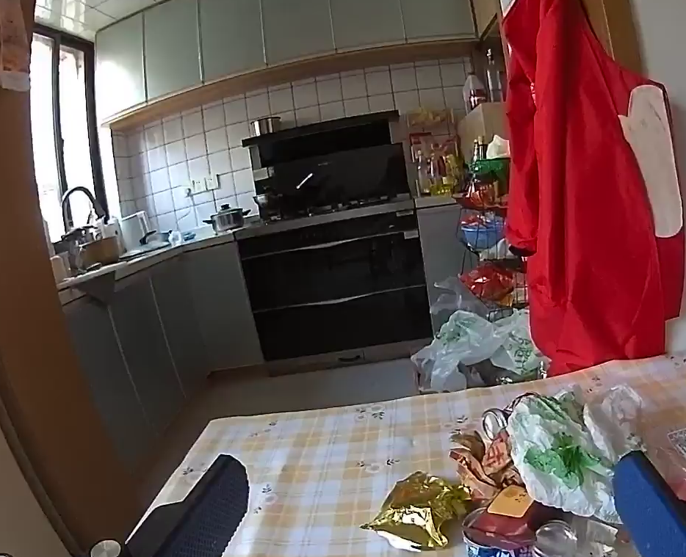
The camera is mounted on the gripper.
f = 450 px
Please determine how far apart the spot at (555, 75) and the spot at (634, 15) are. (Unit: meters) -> approx. 0.22 m
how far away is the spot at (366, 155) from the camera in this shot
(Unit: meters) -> approx. 2.56 m
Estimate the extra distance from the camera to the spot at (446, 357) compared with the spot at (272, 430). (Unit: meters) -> approx. 0.62 m
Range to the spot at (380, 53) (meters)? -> approx. 2.31 m
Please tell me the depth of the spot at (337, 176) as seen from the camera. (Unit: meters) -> approx. 2.58 m
